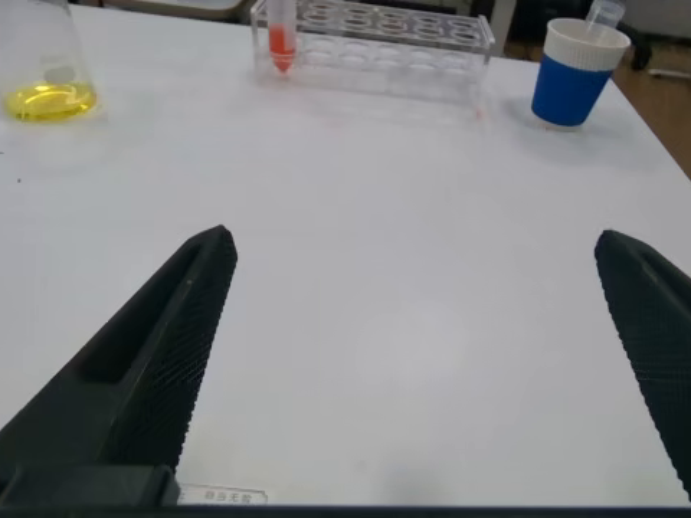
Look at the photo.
1. For this image, is pixel (565, 357) less than 17 cm away from the camera?
no
2. I need to know: is pixel (343, 46) over 100 cm from the camera?
no
3. What depth does the camera see pixel (154, 210) at? Use centimetres. Digits only.
34.8
